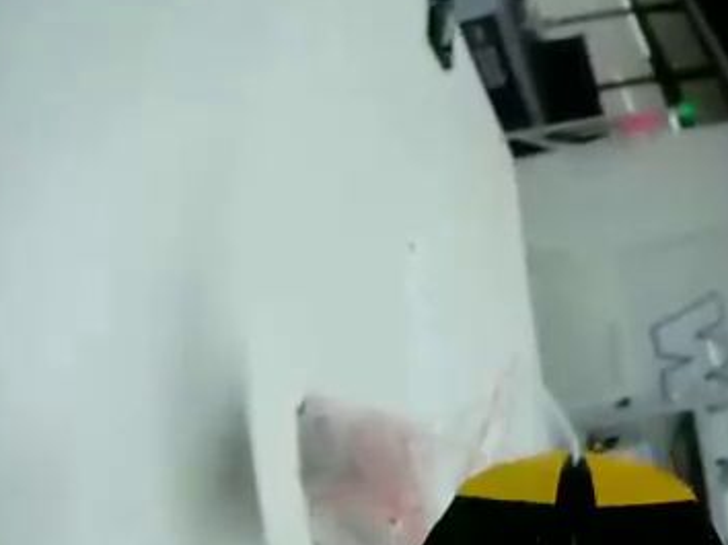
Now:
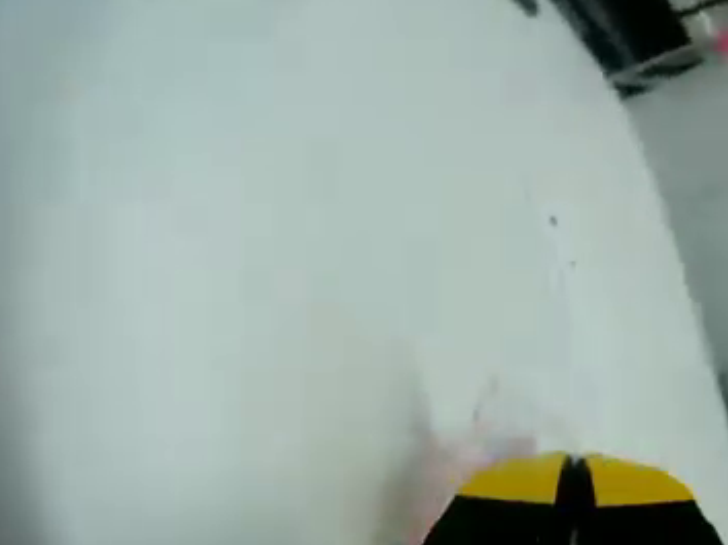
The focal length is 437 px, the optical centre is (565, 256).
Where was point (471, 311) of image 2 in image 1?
[334, 292]
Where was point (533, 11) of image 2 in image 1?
[448, 58]
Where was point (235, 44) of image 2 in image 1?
[229, 66]
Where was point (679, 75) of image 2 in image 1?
[580, 144]
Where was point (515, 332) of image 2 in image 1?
[361, 317]
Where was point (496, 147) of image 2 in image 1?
[380, 179]
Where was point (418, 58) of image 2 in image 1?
[341, 99]
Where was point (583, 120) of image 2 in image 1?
[463, 170]
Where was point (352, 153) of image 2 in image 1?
[282, 162]
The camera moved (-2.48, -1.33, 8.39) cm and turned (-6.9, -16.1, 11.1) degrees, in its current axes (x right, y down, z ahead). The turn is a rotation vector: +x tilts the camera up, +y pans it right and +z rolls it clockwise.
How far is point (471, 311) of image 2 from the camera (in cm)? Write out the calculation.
Same point in image 1: (334, 292)
Lens distortion: too large to triangulate
Depth by eye: about 19.2 cm
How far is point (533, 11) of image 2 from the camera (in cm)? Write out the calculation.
Same point in image 1: (448, 58)
Lens distortion: too large to triangulate
Depth by eye: about 47.7 cm
